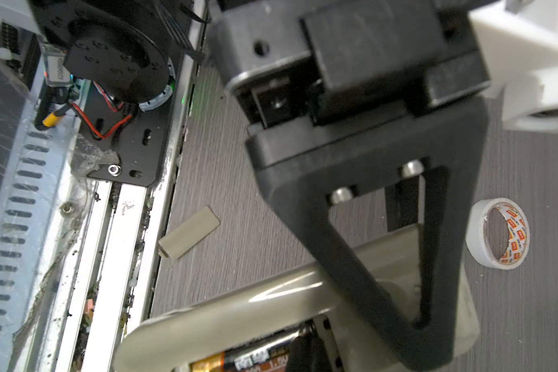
Q: Is the batteries @ (249, 361) to the right of the gripper? (yes/no)
A: No.
Q: Suppose the remote control @ (232, 313) doesn't move. Would the gripper need to move left to come in line with it? (yes/no)
A: Yes.
Q: Avoiding the remote control @ (232, 313): gripper up or down in frame?
A: Down.
